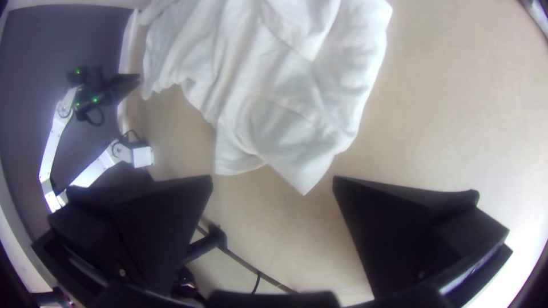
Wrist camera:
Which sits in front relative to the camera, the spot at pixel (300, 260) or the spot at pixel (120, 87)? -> the spot at pixel (300, 260)
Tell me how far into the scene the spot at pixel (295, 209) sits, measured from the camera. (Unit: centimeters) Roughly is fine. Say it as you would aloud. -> twenty-two centimetres
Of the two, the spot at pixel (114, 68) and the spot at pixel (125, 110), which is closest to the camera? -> the spot at pixel (125, 110)
